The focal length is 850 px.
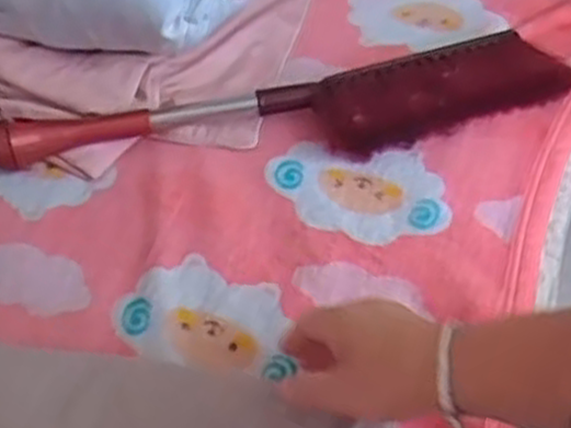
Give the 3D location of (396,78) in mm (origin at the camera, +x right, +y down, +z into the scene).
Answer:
(93, -115, 719)

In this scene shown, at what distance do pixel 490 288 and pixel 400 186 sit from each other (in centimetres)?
11.5

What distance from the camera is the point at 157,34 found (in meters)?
0.671

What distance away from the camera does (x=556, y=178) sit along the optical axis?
68.7cm

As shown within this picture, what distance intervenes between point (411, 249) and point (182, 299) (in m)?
0.177

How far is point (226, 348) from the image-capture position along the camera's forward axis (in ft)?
1.996

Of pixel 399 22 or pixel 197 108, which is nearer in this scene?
pixel 197 108

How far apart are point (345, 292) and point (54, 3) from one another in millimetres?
327

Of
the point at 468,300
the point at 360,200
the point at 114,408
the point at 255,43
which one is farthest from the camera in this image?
the point at 255,43

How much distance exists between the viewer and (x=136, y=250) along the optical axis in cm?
66.6

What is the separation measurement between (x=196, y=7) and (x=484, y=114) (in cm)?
25.9

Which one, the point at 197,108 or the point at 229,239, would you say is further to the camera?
the point at 197,108

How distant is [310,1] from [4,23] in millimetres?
288

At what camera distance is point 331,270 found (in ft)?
2.102

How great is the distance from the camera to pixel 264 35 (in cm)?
80.5

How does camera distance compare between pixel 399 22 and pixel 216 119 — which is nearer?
pixel 216 119

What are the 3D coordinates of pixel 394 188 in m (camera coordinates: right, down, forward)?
(0.087, -0.020, 0.686)

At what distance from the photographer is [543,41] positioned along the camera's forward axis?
2.563 feet

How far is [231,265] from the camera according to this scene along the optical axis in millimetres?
648

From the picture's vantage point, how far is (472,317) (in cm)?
61.0

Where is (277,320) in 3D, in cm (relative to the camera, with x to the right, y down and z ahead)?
(-0.6, 7.7, 61.5)

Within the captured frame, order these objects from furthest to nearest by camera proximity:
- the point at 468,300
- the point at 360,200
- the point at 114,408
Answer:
the point at 360,200, the point at 468,300, the point at 114,408

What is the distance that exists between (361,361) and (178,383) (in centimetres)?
13.5
